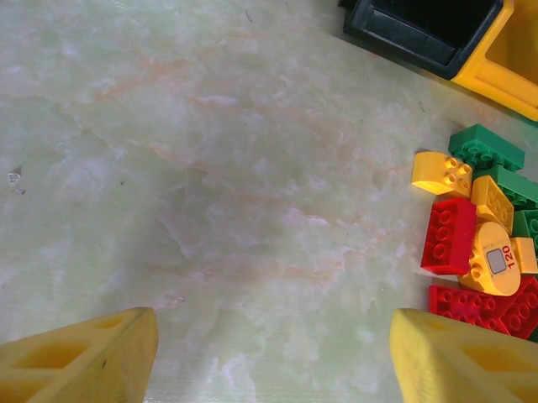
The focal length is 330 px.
Q: What does the orange-yellow brick at (x=440, y=174) measure lengthwise?
A: 5.5 centimetres
Q: How far into the scene is the yellow bin at (x=499, y=70), counting from the camera?
A: 31.6 centimetres
Q: To grasp the orange-yellow brick at (x=440, y=174), what opening width is needed?
A: 3.6 centimetres
Q: How far away from the viewer does the red lego at (x=452, y=218) sit?
A: 28.4 centimetres
